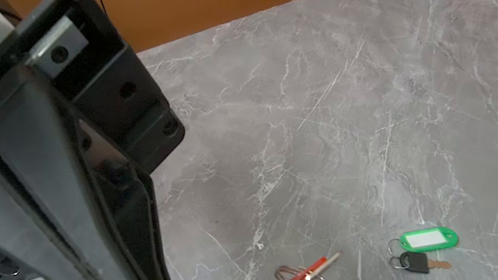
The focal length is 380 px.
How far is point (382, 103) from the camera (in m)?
0.464
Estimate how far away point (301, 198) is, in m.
0.400
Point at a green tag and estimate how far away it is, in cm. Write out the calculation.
Location: (434, 238)
Edge pixels: (401, 244), (456, 234)
Apparent span = √((456 - 401)² + (244 - 234)²) = 56 px
True span ≈ 4.9 cm
Distance = focal length × true span / apparent span = 380 × 4.9 / 56 = 33.3 cm
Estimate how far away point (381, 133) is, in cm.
43.4
